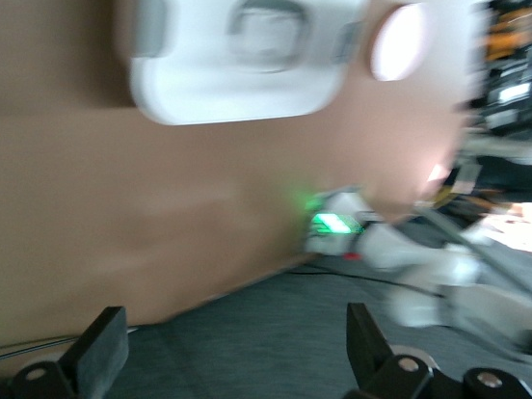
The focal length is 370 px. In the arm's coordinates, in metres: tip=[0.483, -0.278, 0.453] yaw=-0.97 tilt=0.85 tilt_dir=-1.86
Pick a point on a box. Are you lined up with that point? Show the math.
Box: at (240, 81)
Where the gripper would land if lowered vertically: (30, 26)
Error right in the image ≈ 0.203 m
Error up in the image ≈ -0.079 m
Image right, in the arm's axes = (cos(yaw), sin(yaw)) = (cos(-0.97), sin(-0.97)) = (0.565, -0.825)
Image up, in the arm's axes = (-sin(yaw), cos(yaw)) = (0.825, 0.565)
Move = error right × image right + error up × image up = 0.203 × (0.565, -0.825) + (-0.079) × (0.825, 0.565) = (0.050, -0.212) m
Goal = tip + move = (0.483, -0.278) + (0.050, -0.212) = (0.533, -0.490) m
Distance to move = √(0.050² + (-0.212)²) = 0.218 m
Lined up (within 0.02 m)? 0.218 ≥ 0.02, so no
